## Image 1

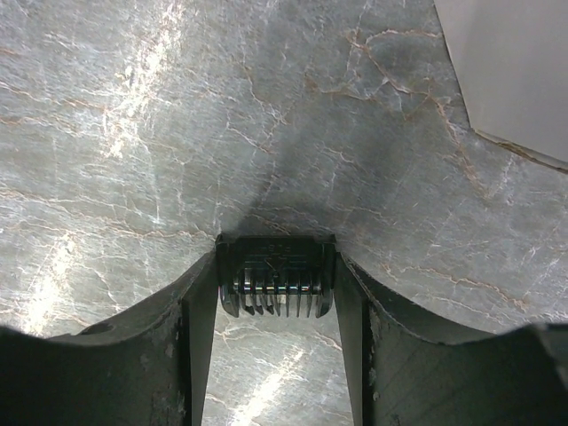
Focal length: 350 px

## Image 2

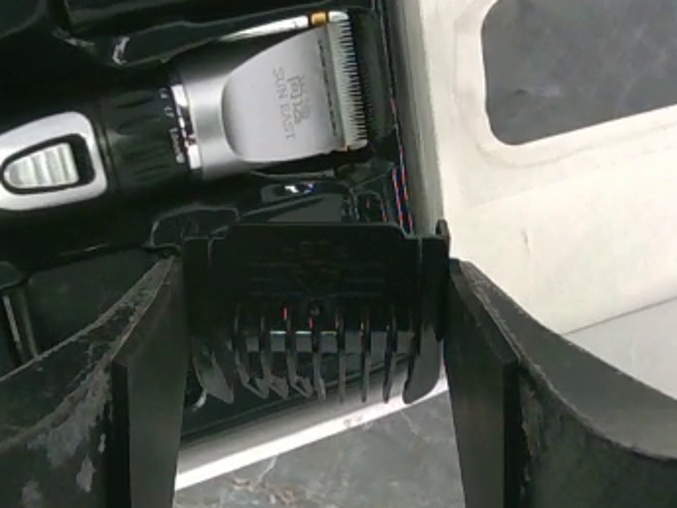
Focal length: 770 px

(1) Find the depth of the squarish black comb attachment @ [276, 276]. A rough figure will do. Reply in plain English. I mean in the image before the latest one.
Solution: It's about 142 millimeters away.
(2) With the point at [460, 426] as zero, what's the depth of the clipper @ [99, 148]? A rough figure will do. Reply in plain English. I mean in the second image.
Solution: 64 millimeters farther.
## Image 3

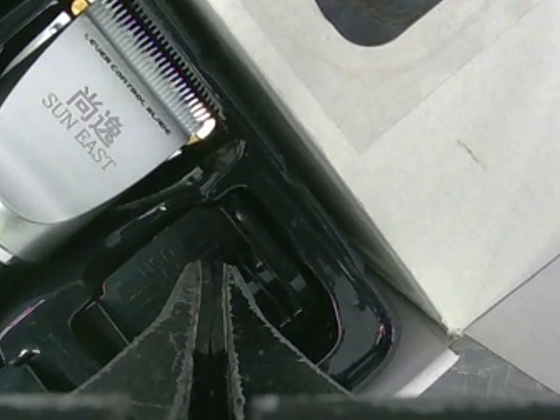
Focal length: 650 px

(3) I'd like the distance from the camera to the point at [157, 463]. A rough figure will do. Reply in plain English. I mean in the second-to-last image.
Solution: The camera is 120 millimeters from the point at [157, 463].
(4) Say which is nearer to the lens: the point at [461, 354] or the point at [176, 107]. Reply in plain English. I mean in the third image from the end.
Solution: Closer: the point at [461, 354]
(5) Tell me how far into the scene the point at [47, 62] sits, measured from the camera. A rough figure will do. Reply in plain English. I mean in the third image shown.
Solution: Approximately 137 millimeters.
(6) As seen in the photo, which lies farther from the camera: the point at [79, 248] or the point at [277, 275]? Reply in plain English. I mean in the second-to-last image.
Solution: My answer is the point at [79, 248].
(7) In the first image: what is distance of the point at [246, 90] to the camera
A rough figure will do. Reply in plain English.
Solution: Approximately 125 millimeters.
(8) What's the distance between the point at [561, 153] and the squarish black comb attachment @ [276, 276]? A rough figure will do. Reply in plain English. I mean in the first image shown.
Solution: It's about 100 millimeters.
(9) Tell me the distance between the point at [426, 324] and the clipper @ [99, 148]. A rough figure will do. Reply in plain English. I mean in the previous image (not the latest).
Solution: About 105 millimeters apart.
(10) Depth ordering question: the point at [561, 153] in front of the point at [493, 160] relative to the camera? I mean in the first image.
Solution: Yes
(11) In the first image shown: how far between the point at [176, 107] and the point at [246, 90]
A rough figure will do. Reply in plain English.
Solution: About 27 millimeters.
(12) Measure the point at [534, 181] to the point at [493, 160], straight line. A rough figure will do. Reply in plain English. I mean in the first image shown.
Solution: I'd say 21 millimeters.
